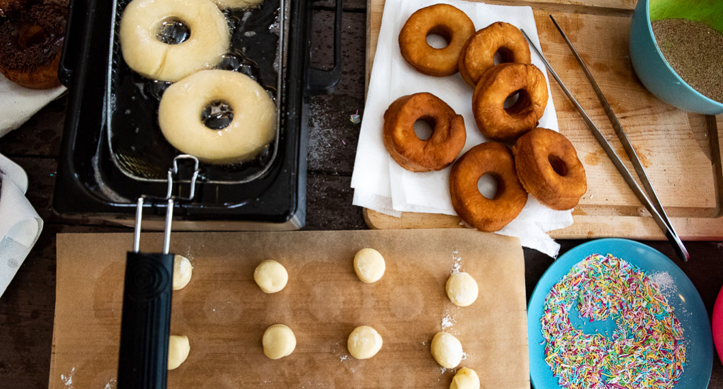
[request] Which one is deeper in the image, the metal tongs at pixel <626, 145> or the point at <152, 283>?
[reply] metal tongs at pixel <626, 145>
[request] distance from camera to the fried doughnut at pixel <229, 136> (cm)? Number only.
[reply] 41.4
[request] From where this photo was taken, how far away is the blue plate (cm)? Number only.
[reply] 50.5
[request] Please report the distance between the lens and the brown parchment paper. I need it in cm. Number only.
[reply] 47.7
